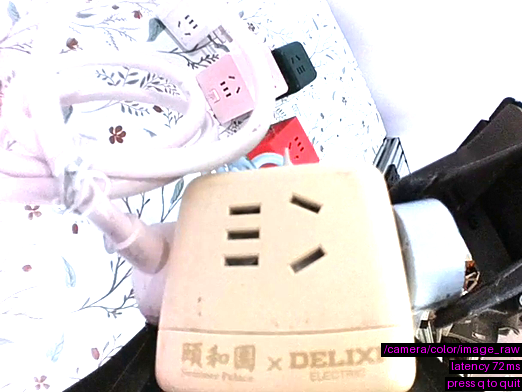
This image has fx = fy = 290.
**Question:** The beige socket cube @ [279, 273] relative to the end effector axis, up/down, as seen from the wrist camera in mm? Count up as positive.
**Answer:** 41

